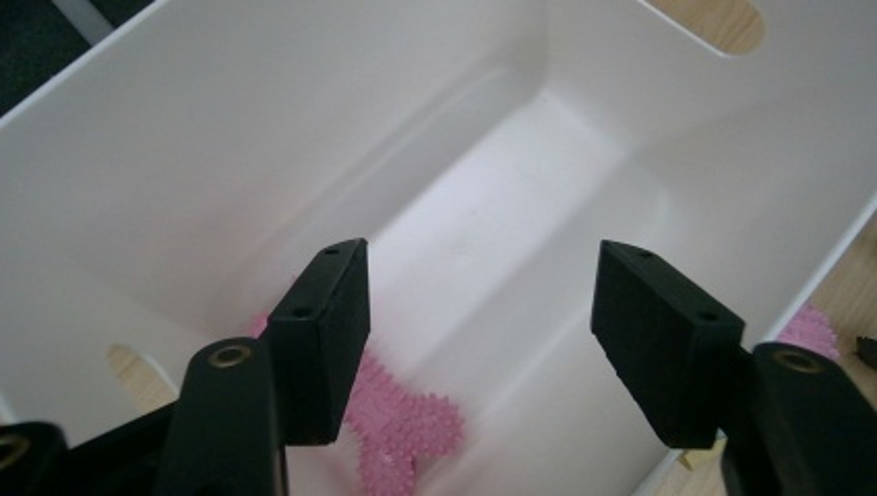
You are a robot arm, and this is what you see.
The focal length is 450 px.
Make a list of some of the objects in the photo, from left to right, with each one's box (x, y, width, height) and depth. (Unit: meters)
- white plastic bin: [0, 0, 877, 496], 0.178 m
- pink spiky toy: [248, 316, 215, 180], 0.211 m
- pink spiky toy: [778, 304, 62, 56], 0.191 m

